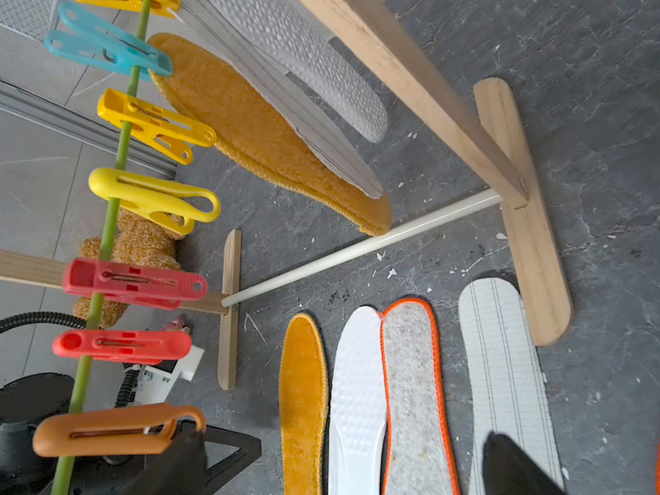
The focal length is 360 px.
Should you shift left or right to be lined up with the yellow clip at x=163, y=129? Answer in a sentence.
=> To grasp the yellow clip at x=163, y=129, the jaws have to slide left.
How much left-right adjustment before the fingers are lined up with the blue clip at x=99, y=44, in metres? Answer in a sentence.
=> The lateral move that lines the hand up with the blue clip at x=99, y=44 is 0.126 m to the left.
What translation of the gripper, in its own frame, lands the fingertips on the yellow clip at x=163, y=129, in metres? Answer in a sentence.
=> Measured from the fingertips in the end effector's frame, the yellow clip at x=163, y=129 lies 0.101 m to the left, 0.051 m up and 0.136 m forward.
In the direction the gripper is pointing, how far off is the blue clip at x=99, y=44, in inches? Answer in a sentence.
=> Depth-wise, along the approach, the blue clip at x=99, y=44 lies in front of the fingers by 5.5 in.
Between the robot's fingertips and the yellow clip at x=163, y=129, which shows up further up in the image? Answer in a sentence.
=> The yellow clip at x=163, y=129 is further up in the image.
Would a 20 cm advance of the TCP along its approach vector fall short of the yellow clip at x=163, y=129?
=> nope
